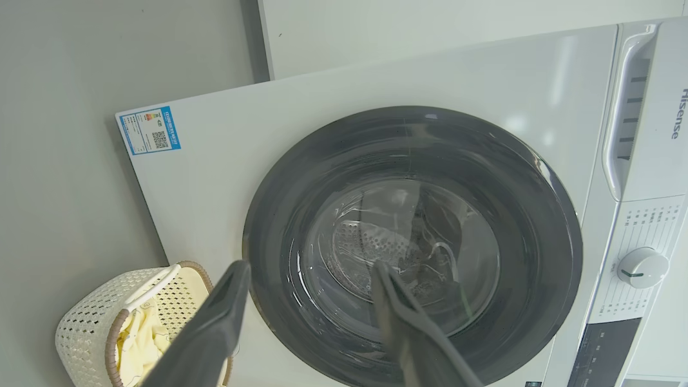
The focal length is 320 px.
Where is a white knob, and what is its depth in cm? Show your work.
Pixel: (642, 267)
Endpoints: (629, 284), (653, 249)
Size in pixels = √((653 - 629)² + (284 - 249)²) = 42 px
Actual size ≈ 5.6 cm
Distance from the camera = focal length × actual size / size in pixels = 320 × 5.6 / 42 = 42.7 cm
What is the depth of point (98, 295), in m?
0.449
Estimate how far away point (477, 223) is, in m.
0.445
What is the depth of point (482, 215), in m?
0.428
